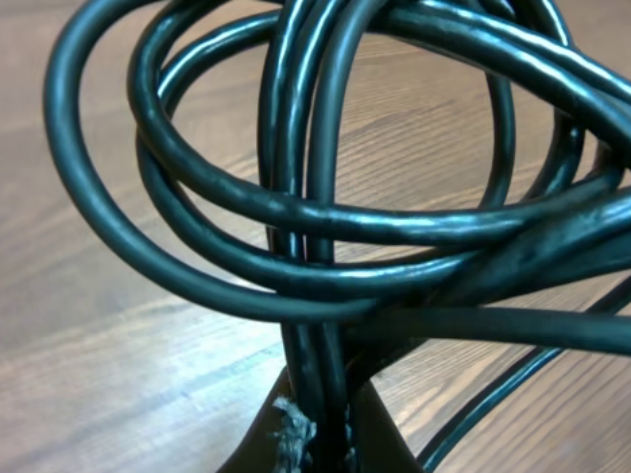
**Question:** Distance of the spot at [58, 450] relative to the spot at [445, 30]?
A. 35.6 cm B. 19.8 cm
**Answer:** A.

**Question:** How far away does the spot at [390, 125] sit from the point where this was shot?
A. 28.1 cm B. 50.6 cm C. 91.1 cm D. 164.1 cm
**Answer:** B.

**Question:** For my depth test, please say which of the spot at [58, 450] and the spot at [305, 306] is the farther object.
A. the spot at [305, 306] B. the spot at [58, 450]
**Answer:** B.

**Question:** How far away from the viewer does the spot at [147, 437] sit?
A. 13.0 cm B. 31.9 cm C. 20.3 cm
**Answer:** B.

